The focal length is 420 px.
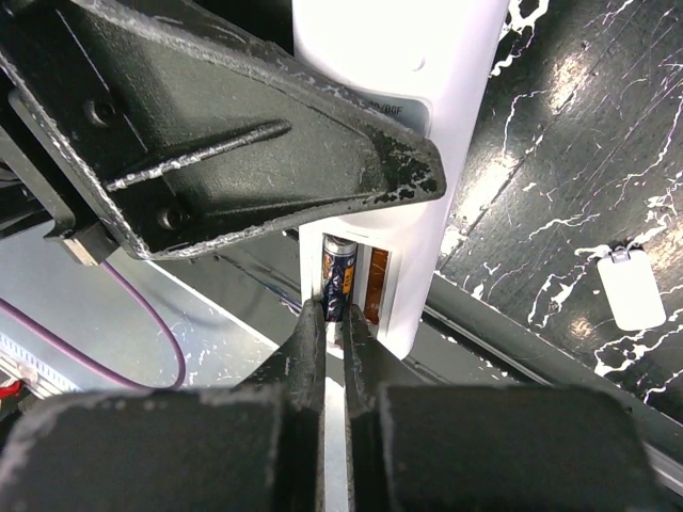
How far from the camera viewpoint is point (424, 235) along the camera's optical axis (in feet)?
0.37

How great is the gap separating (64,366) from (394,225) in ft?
2.28

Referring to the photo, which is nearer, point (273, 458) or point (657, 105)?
point (273, 458)

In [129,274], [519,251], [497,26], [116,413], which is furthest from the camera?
[129,274]

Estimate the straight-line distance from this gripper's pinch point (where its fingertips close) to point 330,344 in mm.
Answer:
13

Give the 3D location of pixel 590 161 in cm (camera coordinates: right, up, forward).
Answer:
(14.5, 5.9, 24.5)

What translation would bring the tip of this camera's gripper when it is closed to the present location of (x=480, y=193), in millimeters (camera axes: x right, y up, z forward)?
(92, 64, 129)

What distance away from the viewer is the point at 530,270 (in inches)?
11.40

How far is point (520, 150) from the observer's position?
25.7 cm

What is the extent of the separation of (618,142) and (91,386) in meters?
0.71

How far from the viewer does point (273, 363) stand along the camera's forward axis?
0.302 ft

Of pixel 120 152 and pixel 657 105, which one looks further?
pixel 657 105

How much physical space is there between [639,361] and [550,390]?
0.32 meters

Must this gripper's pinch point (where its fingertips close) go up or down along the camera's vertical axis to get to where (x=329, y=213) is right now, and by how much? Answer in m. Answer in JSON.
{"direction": "up", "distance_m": 0.031}

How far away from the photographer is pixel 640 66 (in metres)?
0.22

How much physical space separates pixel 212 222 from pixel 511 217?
0.727 feet

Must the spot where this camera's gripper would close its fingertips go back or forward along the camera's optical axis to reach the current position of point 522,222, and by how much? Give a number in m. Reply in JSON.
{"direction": "forward", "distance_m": 0.127}

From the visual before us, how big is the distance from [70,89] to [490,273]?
0.890ft

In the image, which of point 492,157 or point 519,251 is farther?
point 519,251

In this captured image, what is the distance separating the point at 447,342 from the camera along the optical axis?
0.34 meters

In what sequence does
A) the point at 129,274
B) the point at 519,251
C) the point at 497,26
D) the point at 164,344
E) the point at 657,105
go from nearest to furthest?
the point at 497,26
the point at 657,105
the point at 519,251
the point at 129,274
the point at 164,344

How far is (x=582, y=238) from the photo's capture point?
0.27 meters

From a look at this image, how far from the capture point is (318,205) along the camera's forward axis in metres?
0.10

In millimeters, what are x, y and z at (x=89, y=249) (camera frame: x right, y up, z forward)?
(-67, 3, 109)

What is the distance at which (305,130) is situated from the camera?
9.1 cm

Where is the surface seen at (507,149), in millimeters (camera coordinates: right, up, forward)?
(101, 69, 260)

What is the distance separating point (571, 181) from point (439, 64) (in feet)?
0.69
